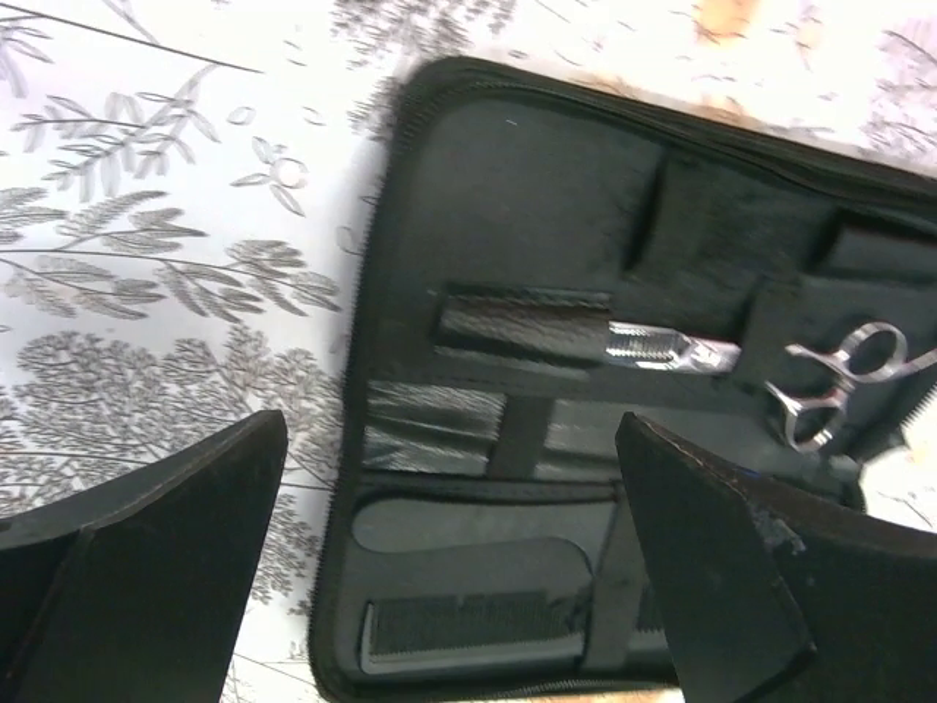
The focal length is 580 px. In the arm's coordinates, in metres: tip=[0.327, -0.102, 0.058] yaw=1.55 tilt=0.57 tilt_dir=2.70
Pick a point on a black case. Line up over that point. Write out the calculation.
Black case: pixel (538, 194)
Going straight down, the gripper lands at: (425, 377)
Gap right in the image ≈ 0.033 m
Gap up in the image ≈ 0.055 m
Image right, in the arm's axes = (cos(yaw), sin(yaw)) = (cos(1.55), sin(1.55)) = (0.021, 1.000)
Image up, in the arm's axes = (-sin(yaw), cos(yaw)) = (-1.000, 0.021)
Move = gap right × image right + gap up × image up = 0.033 × (0.021, 1.000) + 0.055 × (-1.000, 0.021) = (-0.054, 0.034) m
New position = tip + move = (0.327, -0.102) + (-0.054, 0.034) = (0.273, -0.068) m
Length of the move = √((-0.054)² + 0.034²) = 0.064 m
Lined up already (within 0.02 m)? 0.064 ≥ 0.02, so no
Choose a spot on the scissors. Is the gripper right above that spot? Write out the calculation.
Scissors: pixel (896, 366)
Going straight down, the gripper lands at: (425, 377)
Gap right in the image ≈ 0.172 m
Gap up in the image ≈ -0.006 m
Image right, in the arm's axes = (cos(yaw), sin(yaw)) = (cos(1.55), sin(1.55)) = (0.021, 1.000)
Image up, in the arm's axes = (-sin(yaw), cos(yaw)) = (-1.000, 0.021)
Move = gap right × image right + gap up × image up = 0.172 × (0.021, 1.000) + (-0.006) × (-1.000, 0.021) = (0.010, 0.172) m
New position = tip + move = (0.327, -0.102) + (0.010, 0.172) = (0.337, 0.070) m
Length of the move = √(0.010² + 0.172²) = 0.172 m
Lined up (within 0.02 m)? 0.172 ≥ 0.02, so no
